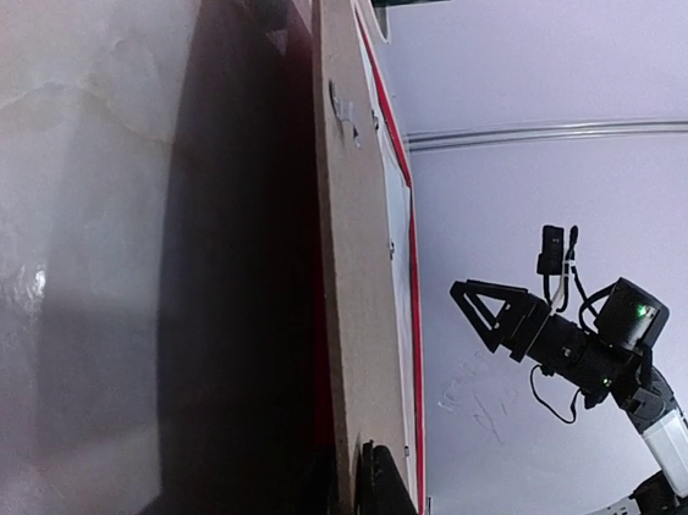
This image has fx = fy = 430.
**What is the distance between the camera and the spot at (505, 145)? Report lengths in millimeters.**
It's roughly 870 millimeters from the lens.

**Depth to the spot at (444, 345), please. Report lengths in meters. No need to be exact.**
Close to 0.82 meters.

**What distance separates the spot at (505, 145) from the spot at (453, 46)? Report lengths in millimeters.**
Estimated: 343 millimeters.

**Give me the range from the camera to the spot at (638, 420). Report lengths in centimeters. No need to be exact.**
I'd estimate 39 centimeters.

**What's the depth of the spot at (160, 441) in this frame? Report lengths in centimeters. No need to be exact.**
8 centimeters from the camera.

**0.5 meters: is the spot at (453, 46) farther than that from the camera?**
Yes.

